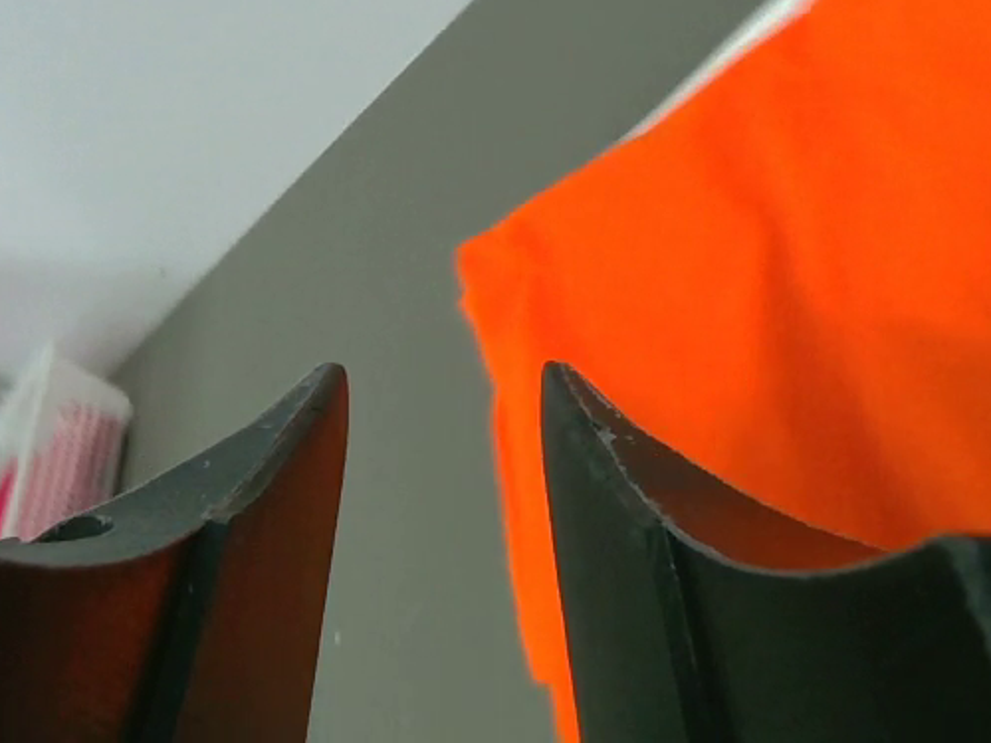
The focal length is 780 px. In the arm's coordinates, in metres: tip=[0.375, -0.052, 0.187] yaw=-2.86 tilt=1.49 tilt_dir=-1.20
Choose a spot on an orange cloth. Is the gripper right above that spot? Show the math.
Orange cloth: pixel (825, 282)
Where the gripper would land: (776, 497)
Error right in the image ~ 0.029 m
Error up in the image ~ 0.057 m
Image right, in the arm's axes = (cos(yaw), sin(yaw)) = (cos(-2.86), sin(-2.86)) = (-0.961, -0.278)
Image up, in the arm's axes = (-sin(yaw), cos(yaw)) = (0.278, -0.961)
Move = error right * image right + error up * image up = 0.029 * (-0.961, -0.278) + 0.057 * (0.278, -0.961) = (-0.012, -0.063) m
New position = tip + move = (0.375, -0.052) + (-0.012, -0.063) = (0.363, -0.115) m
Distance to move = sqrt((-0.012)**2 + (-0.063)**2) = 0.064 m
Lined up (within 0.02 m)? 0.064 >= 0.02, so no
